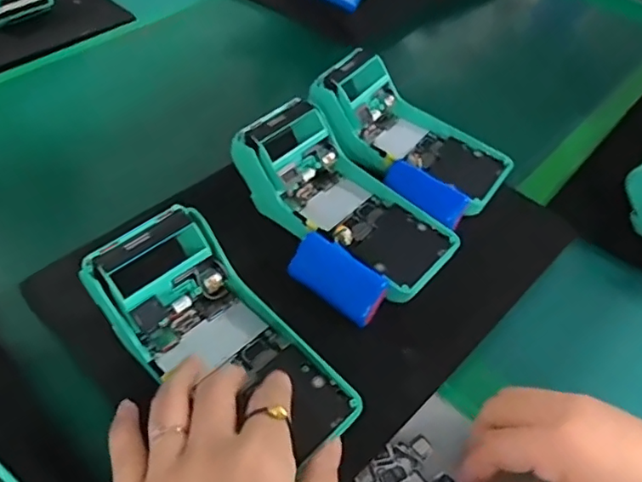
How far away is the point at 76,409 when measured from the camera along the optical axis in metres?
0.332

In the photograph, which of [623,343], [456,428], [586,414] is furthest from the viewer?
[623,343]

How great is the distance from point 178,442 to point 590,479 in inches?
7.84

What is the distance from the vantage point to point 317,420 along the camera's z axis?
31.1cm

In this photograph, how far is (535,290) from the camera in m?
0.484

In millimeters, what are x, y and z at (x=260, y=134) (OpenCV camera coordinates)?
(-43, -76, 395)

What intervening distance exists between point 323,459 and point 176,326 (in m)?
0.130

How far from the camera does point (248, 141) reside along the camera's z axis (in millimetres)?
397

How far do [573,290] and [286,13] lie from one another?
0.452 m

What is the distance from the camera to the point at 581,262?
46.2 centimetres

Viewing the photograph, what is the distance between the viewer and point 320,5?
65.6 cm

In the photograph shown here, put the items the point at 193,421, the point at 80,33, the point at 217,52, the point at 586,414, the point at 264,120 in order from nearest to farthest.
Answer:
the point at 193,421, the point at 586,414, the point at 264,120, the point at 80,33, the point at 217,52

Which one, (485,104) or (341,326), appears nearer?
(341,326)

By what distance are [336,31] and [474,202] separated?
0.332m

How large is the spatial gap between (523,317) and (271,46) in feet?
1.463

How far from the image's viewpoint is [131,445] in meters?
0.256

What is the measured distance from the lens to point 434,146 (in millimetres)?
477

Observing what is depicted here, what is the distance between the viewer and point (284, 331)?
0.346 meters

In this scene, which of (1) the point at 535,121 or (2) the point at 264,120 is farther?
(1) the point at 535,121

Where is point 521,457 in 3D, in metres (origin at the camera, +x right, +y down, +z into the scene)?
(0.105, 0.113, 0.286)

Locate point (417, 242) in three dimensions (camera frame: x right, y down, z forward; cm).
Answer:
(7.1, 0.1, 40.6)

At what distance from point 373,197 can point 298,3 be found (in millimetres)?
339

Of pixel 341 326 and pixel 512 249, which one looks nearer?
pixel 341 326
